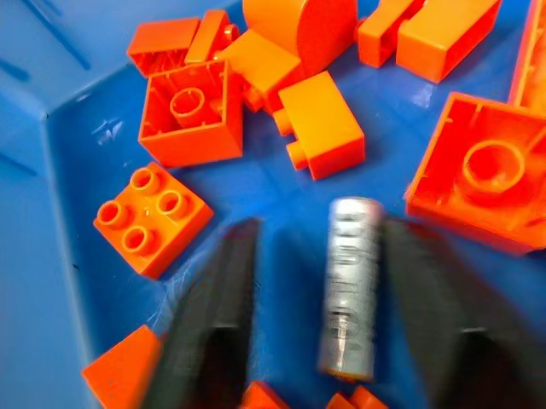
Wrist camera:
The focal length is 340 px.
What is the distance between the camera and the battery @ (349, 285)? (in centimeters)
About 9cm
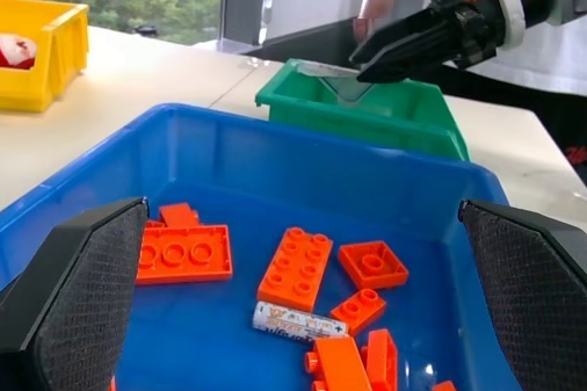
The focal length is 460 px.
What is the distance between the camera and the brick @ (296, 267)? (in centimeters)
About 26cm
